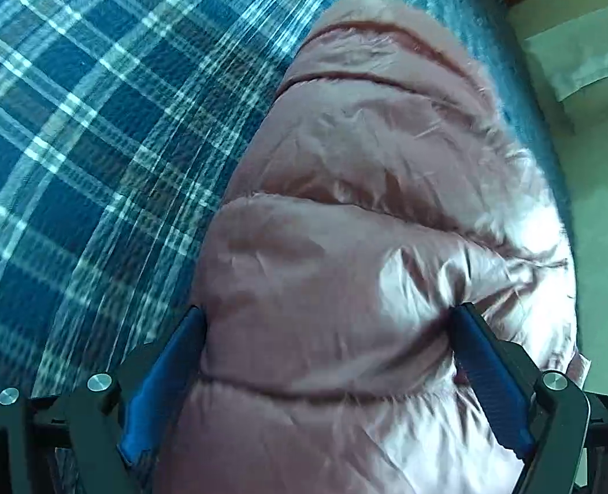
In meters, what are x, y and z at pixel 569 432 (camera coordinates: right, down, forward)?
(0.053, 0.040, 0.051)

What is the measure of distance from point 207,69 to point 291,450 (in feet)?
0.549

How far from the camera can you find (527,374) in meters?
0.073

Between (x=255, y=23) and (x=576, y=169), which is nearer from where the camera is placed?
(x=255, y=23)

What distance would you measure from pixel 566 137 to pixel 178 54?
1.026 m

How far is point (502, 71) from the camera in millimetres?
575

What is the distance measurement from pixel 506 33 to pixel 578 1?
1.977 ft

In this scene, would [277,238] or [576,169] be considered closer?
[277,238]

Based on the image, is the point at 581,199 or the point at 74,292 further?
the point at 581,199

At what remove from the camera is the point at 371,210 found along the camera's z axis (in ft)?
0.366

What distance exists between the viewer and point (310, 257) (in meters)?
0.104

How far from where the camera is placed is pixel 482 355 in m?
0.087

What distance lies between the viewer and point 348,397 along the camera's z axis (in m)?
0.094

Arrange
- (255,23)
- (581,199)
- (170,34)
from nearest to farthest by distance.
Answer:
(170,34) < (255,23) < (581,199)

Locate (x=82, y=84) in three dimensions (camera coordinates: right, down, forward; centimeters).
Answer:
(-9.4, -6.5, 11.6)

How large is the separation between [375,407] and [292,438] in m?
0.025

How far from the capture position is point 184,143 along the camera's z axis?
0.479 feet

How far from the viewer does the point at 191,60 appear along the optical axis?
0.153 meters

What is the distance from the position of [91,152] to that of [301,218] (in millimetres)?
88

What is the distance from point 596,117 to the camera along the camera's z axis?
67.4 centimetres

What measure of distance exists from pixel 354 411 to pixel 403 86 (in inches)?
4.69

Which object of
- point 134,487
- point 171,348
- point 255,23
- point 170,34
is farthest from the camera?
point 255,23

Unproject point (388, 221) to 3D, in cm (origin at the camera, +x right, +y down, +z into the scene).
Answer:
(2.6, -0.8, 10.9)
